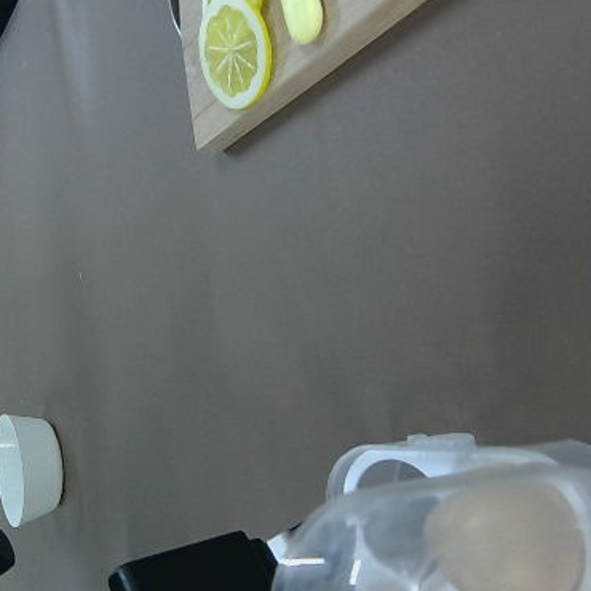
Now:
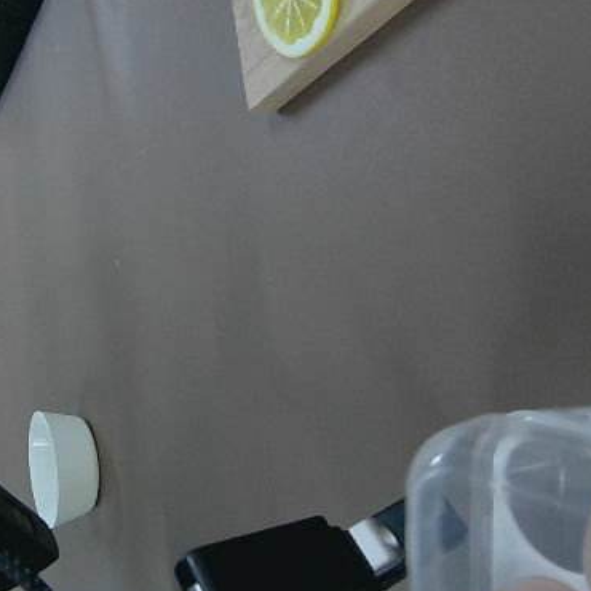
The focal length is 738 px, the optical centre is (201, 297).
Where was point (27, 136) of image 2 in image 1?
out of view
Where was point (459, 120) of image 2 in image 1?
[372, 177]
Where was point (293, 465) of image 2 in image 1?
[236, 472]
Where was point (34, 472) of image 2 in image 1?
[0, 471]
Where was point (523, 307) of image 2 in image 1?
[421, 344]
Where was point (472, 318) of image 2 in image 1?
[382, 350]
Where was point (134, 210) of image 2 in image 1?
[96, 227]
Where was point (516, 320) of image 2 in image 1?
[416, 354]
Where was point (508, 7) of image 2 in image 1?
[411, 84]
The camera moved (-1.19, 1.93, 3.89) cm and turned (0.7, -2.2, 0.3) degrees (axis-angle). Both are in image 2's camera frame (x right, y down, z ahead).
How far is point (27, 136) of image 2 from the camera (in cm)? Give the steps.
In image 1: out of view, so can't triangulate
Depth by eye: about 94.0 cm
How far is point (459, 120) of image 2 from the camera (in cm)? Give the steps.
In image 1: (372, 177)
Lens distortion: small
With the camera's turn undone = (372, 177) rotated by (-0.7, 2.2, -0.3) degrees = (401, 184)
Shift in y = 184 - 120 = 64 px
Pixels from centre = 184 - 297 = -113 px
Depth = (focal length * move down - pixels from centre * move ahead) / shift = (738 * 1.93 - (-113) * 3.89) / 64 = (1424.34 - (-439.57)) / 64 = 1863.91 / 64 = 29.1 cm
